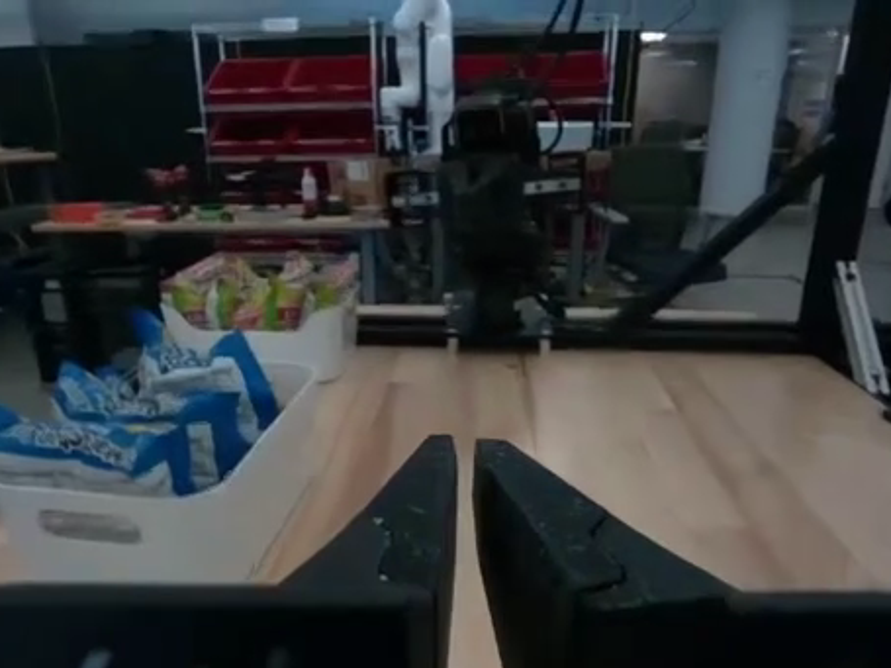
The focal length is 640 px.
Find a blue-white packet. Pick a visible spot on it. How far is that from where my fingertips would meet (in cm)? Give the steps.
Where the fingertips would meet: pixel (475, 469), depth: about 11.0 cm
Blue-white packet: pixel (112, 459), depth: about 31.9 cm
Ahead = object depth - fingertip depth = 31.9 - 11.0 = 20.9 cm
Right of the fingertips: about -16.3 cm
Down from the fingertips: about 3.2 cm
Total distance = sqrt(ahead^2 + right^2 + down^2) = sqrt(20.9^2 + (-16.3)^2 + 3.2^2) = 26.7 cm
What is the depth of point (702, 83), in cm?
359.1
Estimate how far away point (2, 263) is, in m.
3.167
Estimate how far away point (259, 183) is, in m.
2.903
